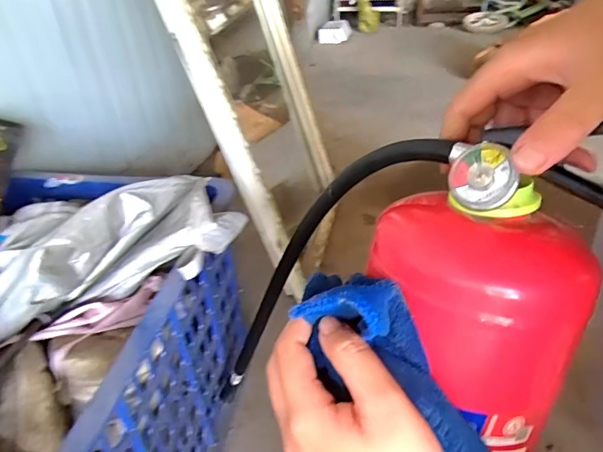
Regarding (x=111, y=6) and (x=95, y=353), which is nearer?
(x=95, y=353)

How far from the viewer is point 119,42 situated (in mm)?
909

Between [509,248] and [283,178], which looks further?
[283,178]

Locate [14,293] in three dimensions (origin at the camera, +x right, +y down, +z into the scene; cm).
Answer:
(-23.2, 5.5, 35.8)

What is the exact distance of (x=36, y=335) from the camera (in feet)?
1.221

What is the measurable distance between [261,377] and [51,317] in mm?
317

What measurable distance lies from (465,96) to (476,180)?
5.7 centimetres

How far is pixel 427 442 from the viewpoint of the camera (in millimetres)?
191

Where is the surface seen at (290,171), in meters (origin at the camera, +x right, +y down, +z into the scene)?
(-0.036, -0.197, 1.543)

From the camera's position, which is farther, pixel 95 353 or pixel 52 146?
pixel 52 146

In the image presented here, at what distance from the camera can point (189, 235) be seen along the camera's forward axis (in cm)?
37.7

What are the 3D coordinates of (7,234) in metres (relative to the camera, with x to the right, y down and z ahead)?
(-0.280, 0.008, 0.422)

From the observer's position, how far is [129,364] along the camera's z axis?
31.2 cm

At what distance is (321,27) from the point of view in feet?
8.548

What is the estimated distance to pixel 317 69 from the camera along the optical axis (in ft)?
6.886

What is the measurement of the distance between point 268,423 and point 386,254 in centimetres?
43.2

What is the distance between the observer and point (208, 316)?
49.3 centimetres

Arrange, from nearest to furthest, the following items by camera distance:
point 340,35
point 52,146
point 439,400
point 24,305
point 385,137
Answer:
point 439,400, point 24,305, point 52,146, point 385,137, point 340,35

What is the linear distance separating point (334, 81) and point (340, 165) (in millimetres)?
869

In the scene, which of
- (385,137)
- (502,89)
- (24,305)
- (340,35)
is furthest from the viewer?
(340,35)

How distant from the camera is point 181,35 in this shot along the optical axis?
53.4cm

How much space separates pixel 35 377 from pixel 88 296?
0.245ft

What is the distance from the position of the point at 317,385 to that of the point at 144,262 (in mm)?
228
